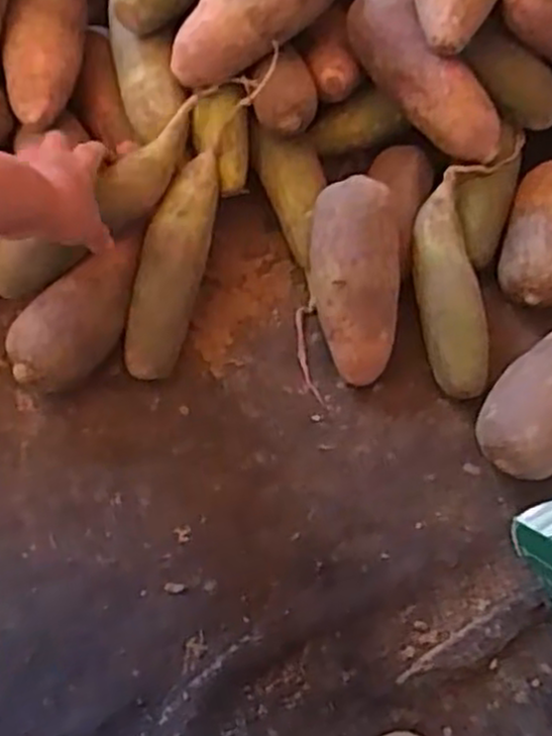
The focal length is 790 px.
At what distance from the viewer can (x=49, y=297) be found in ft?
2.054

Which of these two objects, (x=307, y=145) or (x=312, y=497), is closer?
(x=312, y=497)

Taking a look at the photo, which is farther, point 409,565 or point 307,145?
point 307,145

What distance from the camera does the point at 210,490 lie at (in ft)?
2.134

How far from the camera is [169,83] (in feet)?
2.146

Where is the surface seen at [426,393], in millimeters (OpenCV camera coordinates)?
(127, 21, 665)

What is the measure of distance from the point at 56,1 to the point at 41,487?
39.7cm

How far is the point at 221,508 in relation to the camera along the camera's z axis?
2.116 feet

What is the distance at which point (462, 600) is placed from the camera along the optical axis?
608mm

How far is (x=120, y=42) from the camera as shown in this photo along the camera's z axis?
0.670 meters

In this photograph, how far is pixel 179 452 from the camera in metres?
0.662

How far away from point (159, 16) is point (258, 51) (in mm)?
89

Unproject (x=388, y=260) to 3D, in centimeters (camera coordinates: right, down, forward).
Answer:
(8.8, -8.4, 62.0)

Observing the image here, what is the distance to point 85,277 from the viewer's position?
25.26 inches

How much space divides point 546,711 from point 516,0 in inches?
20.99

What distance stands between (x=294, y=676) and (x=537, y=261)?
377mm

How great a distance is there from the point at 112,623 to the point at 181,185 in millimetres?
354

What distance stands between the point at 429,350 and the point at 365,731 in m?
0.296

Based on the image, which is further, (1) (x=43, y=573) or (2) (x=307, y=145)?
(2) (x=307, y=145)

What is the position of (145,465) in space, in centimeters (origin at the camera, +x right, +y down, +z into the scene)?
(-10.8, 8.1, 66.0)

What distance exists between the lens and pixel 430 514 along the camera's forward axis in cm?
62.8
